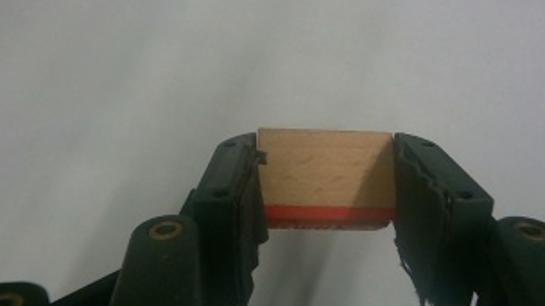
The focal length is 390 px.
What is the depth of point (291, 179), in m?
0.097
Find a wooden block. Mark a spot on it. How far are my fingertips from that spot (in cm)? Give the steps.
Where the fingertips would meet: at (324, 176), depth ≈ 11.2 cm
Wooden block: at (327, 174), depth ≈ 9.7 cm
Ahead = object depth − fingertip depth = 9.7 − 11.2 = -1.5 cm
Right of the fingertips ≈ -0.1 cm
Down from the fingertips ≈ -0.1 cm
Total distance = √(ahead² + right² + down²) = √((-1.5)² + (-0.1)² + (-0.1)²) = 1.5 cm
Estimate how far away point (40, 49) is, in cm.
16.5
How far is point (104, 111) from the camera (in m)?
0.157
